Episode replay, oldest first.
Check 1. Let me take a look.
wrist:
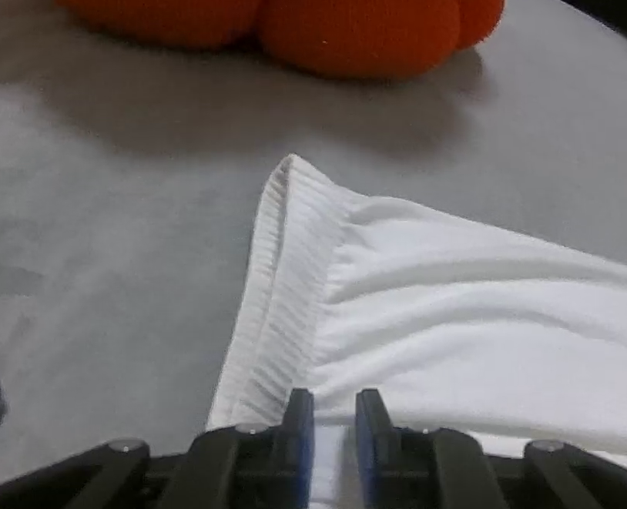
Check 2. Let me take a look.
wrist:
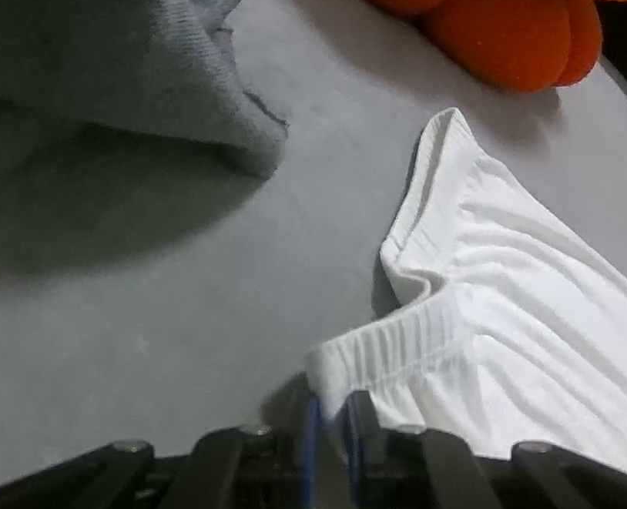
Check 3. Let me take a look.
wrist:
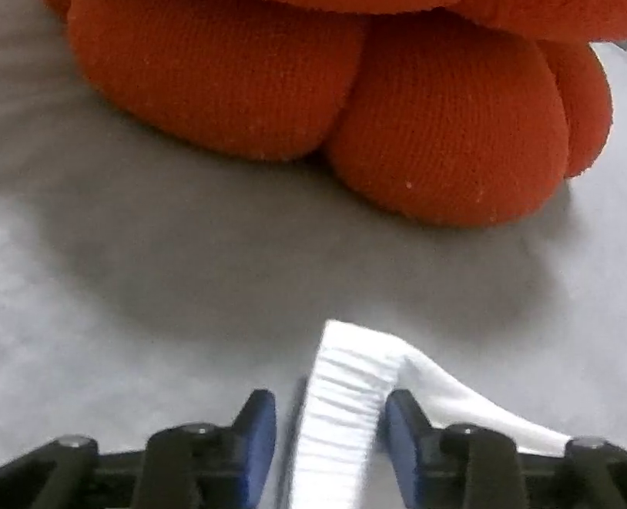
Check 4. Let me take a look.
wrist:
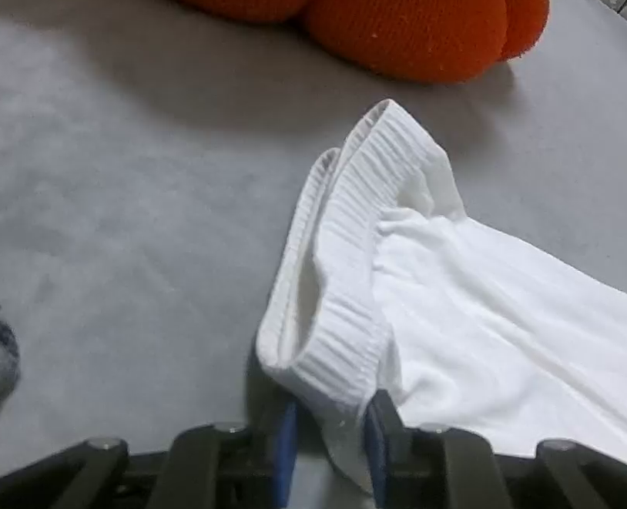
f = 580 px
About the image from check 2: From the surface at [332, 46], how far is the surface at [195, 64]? 220mm
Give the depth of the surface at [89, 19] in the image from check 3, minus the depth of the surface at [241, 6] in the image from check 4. -50mm
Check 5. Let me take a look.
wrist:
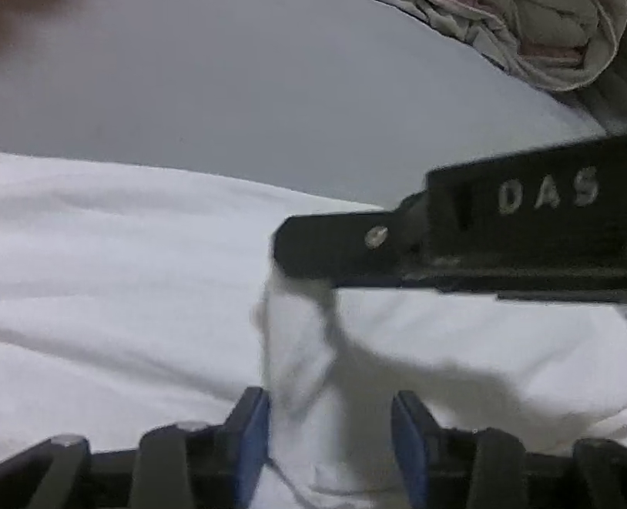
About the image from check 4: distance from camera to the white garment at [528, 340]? 198mm
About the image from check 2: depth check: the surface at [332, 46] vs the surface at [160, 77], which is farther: the surface at [332, 46]
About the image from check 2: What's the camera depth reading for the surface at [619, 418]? 266mm
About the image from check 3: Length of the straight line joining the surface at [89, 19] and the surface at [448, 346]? 191mm
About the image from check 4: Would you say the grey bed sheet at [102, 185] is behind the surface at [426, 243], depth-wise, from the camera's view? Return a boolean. false
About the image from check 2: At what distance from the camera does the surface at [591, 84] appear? 649mm
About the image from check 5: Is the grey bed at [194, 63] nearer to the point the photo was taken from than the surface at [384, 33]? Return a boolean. true
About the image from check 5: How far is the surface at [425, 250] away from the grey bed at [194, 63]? 218mm
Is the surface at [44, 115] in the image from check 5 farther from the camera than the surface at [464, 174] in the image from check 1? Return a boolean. false
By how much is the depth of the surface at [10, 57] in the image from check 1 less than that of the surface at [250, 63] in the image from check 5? 81mm
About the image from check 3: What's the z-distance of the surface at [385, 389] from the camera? 158mm
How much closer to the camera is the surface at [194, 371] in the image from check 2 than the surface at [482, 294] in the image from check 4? 40mm
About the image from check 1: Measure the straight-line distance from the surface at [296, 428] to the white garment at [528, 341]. 122mm
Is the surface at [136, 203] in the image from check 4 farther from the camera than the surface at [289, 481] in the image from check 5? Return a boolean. true
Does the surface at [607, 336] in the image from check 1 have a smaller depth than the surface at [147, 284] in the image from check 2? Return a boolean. false
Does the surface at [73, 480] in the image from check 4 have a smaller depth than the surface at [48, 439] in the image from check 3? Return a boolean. true
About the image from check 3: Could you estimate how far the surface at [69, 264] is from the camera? 169mm
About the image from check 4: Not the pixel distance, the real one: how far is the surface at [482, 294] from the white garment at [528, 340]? 25mm
